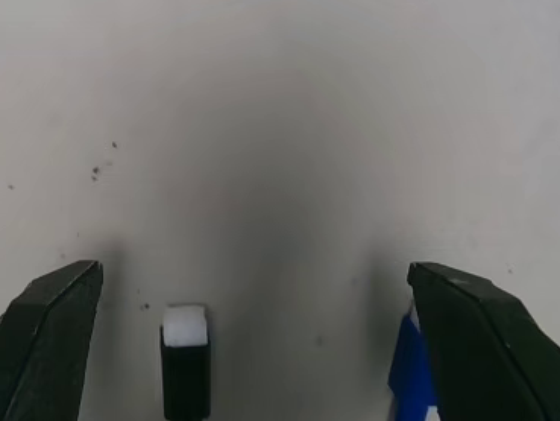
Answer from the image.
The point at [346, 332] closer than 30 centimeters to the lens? yes
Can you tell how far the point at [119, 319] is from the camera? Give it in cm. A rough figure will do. 16 centimeters
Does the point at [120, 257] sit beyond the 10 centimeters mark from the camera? yes
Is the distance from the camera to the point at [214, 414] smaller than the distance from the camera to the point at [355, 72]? no
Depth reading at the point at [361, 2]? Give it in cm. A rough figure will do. 14 centimeters
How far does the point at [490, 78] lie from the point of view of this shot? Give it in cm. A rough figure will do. 16 centimeters
